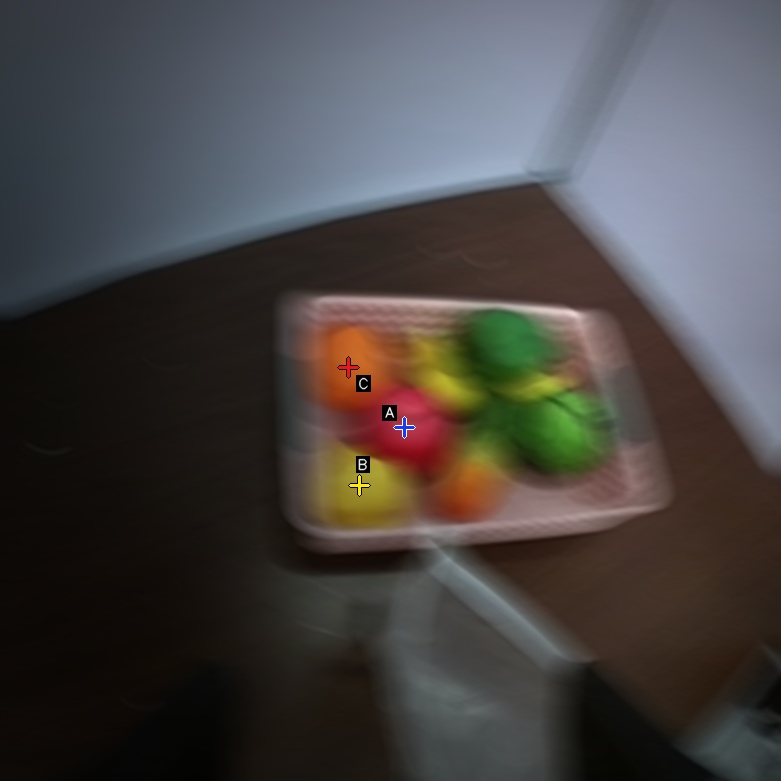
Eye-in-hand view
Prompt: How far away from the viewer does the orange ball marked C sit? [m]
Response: Approx. 0.448 m

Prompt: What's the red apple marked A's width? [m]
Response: Approx. 0.076 m

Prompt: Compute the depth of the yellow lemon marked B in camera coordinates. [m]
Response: Approx. 0.403 m

